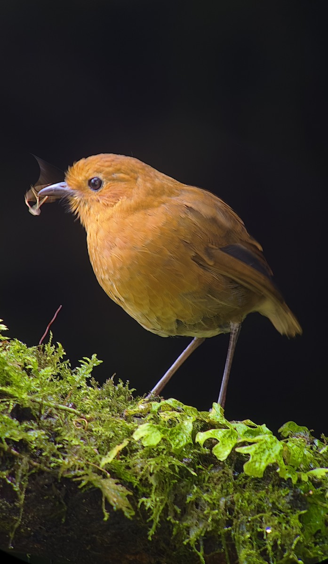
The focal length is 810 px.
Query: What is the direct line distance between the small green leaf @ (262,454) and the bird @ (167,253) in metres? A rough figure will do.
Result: About 0.11 meters
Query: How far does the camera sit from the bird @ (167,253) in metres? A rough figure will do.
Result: About 0.38 meters
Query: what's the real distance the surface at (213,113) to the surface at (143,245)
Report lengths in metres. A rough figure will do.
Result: About 0.08 meters
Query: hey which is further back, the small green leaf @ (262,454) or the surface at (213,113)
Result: The surface at (213,113)
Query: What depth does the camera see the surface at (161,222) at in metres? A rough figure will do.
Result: About 0.39 meters
